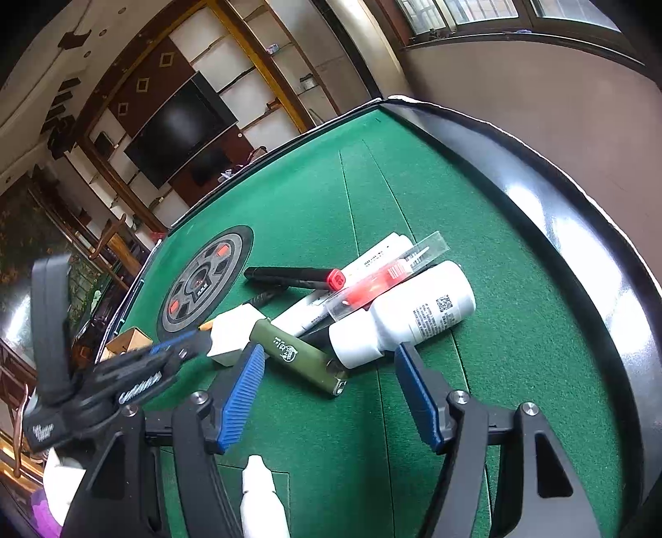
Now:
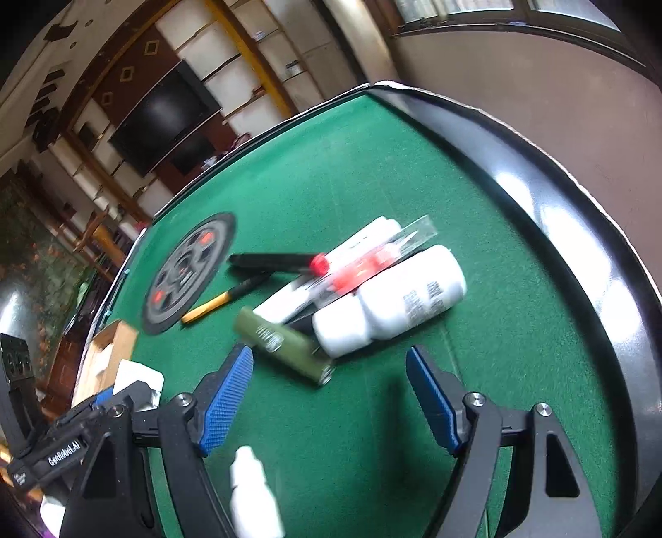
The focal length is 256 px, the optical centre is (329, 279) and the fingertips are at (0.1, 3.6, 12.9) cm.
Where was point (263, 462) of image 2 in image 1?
[273, 470]
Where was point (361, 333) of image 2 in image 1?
[374, 345]
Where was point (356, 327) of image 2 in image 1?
[369, 340]
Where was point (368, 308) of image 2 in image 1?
[380, 321]
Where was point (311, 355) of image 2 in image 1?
[325, 367]
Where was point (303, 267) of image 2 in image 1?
[319, 282]
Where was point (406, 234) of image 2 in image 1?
[419, 249]
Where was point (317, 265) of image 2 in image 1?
[333, 280]
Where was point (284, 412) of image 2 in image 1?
[296, 422]
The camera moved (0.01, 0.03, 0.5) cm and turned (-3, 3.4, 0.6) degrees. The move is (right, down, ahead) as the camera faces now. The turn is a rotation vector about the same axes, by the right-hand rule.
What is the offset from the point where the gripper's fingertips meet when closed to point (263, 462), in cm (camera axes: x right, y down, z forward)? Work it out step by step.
Same point in image 1: (273, 470)
Lens distortion: too large to triangulate
Estimated depth ≈ 12.4 cm
Right of the camera ≈ -4.0 cm
Down from the camera ≈ 11.3 cm
From the fingertips = (right, down, depth) - fingertips = (-4.0, 11.3, 12.4) - (0.1, 3.6, 12.9) = (-4.1, 7.7, -0.5) cm
Between the fingers? no
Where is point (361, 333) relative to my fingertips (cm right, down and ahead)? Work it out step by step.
Same point in image 1: (374, 345)
Lens distortion: small
Without the rotation = (374, 345) rotated by (3, -3.4, -0.6) degrees = (359, 330)
Parallax in y = 330 - 333 = -3 px, too small to triangulate
Estimated depth ≈ 12.1 cm
Right of the camera = (x - centre x) · depth / focal length = (361 - 329) · 12.1 / 256 = 1.5 cm
Down from the camera = (y - centre y) · depth / focal length = (333 - 279) · 12.1 / 256 = 2.6 cm
From the fingertips = (right, down, depth) - fingertips = (1.5, 2.6, 12.1) - (0.1, 3.6, 12.9) = (1.4, -1.0, -0.8) cm
Between the fingers? maybe
